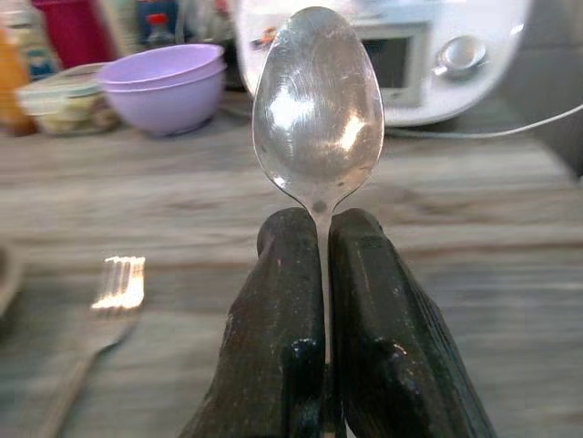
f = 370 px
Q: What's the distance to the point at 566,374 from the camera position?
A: ~5.9 inches
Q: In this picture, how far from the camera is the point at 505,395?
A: ~5.7 inches
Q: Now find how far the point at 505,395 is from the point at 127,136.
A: ~17.6 inches
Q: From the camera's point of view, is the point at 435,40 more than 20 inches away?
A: No
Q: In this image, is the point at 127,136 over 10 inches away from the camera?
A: Yes
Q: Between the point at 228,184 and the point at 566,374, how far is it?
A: ~10.0 inches
